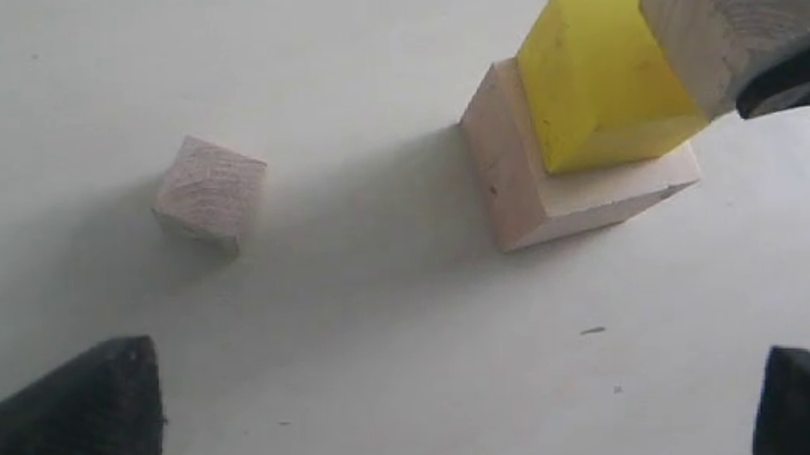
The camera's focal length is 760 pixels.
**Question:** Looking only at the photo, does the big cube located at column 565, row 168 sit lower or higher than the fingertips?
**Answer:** Higher.

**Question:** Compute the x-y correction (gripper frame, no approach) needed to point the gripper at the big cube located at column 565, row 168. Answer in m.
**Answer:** Right by 0.044 meters, down by 0.033 meters.

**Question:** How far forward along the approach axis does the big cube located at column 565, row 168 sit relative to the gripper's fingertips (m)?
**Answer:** 0.212 meters.

